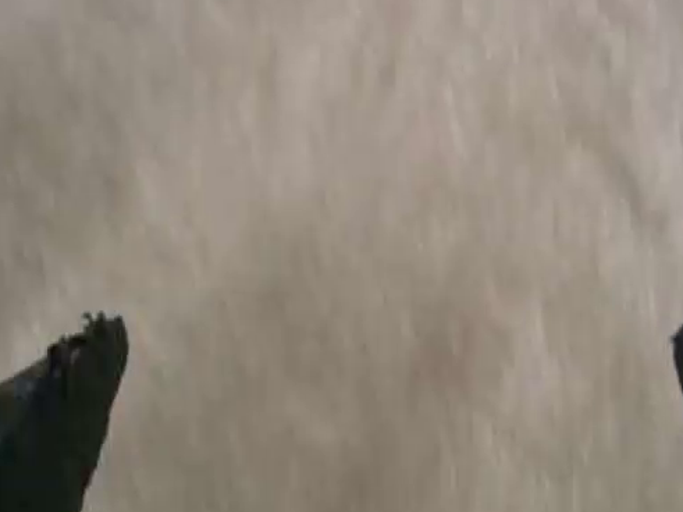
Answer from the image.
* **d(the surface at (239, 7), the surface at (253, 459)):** 8 in
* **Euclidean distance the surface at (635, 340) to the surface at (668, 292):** 1 in
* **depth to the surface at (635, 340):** 12 in
